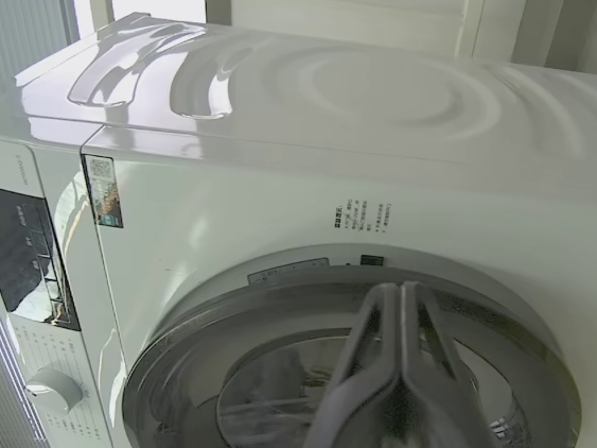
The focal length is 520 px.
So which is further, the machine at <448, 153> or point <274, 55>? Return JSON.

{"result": "point <274, 55>"}

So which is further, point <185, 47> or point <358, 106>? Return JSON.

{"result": "point <185, 47>"}

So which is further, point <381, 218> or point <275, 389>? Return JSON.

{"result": "point <275, 389>"}

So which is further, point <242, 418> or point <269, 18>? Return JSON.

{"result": "point <269, 18>"}

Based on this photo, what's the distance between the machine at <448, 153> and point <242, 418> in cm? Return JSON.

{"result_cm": 38.8}

